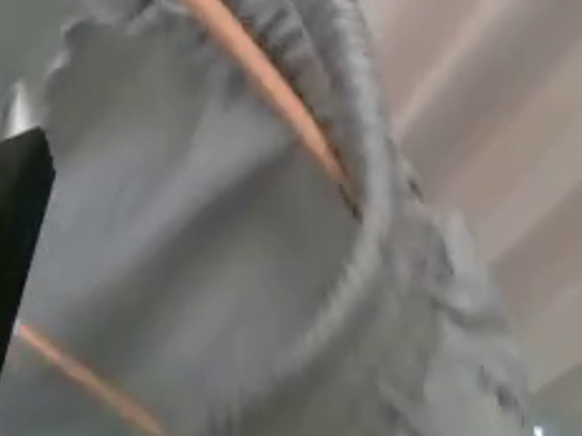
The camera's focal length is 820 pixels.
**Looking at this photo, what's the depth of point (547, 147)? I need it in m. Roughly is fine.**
Approximately 1.16m.

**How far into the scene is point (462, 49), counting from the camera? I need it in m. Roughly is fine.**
Somewhere near 1.19m.

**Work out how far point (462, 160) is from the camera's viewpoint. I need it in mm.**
Point (462, 160) sits about 1279mm away.

